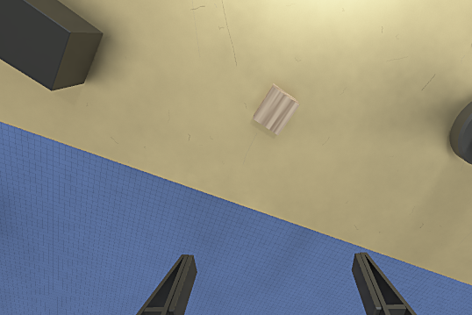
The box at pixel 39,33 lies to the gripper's left.
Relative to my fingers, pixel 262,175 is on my left.
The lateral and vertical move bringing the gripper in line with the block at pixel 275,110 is 0.004 m right and 0.015 m up.
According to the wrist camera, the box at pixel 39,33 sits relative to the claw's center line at 0.089 m up.
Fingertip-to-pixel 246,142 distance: 0.240 m.
